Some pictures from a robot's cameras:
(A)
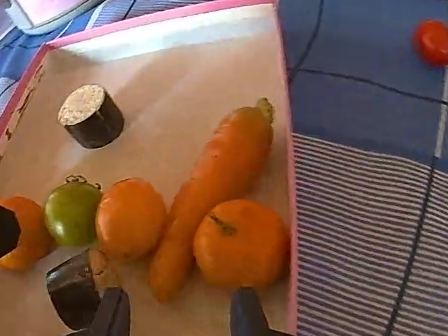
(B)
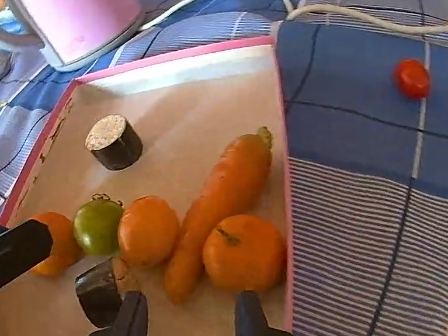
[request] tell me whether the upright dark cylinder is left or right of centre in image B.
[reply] left
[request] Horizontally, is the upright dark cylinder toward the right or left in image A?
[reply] left
